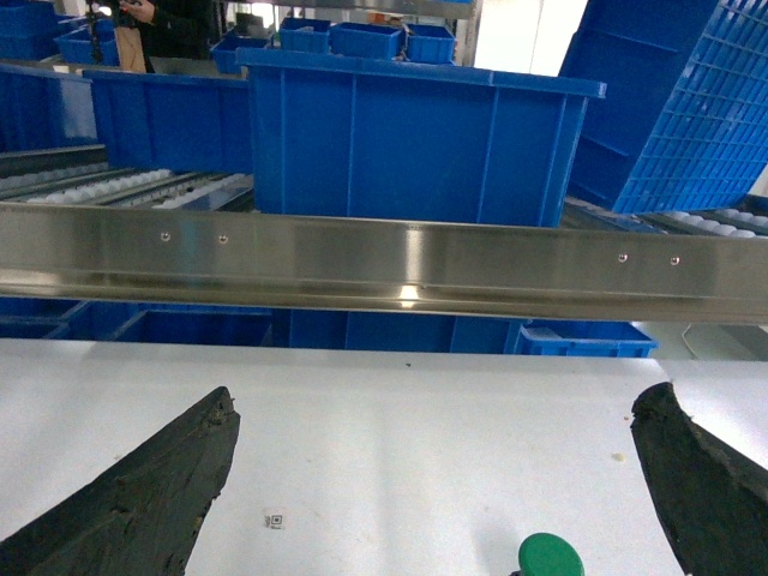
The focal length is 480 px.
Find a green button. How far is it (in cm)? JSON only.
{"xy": [551, 556], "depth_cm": 29.8}
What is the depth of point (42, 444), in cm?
43.3
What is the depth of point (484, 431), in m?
0.480
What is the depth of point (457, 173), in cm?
48.1
